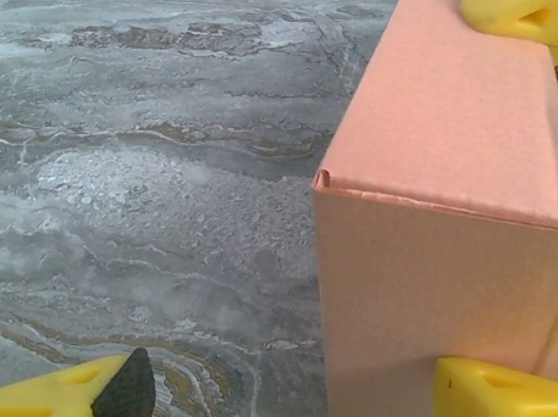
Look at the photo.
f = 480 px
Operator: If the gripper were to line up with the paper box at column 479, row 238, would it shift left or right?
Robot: right
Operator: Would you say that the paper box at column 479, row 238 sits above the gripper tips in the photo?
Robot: yes
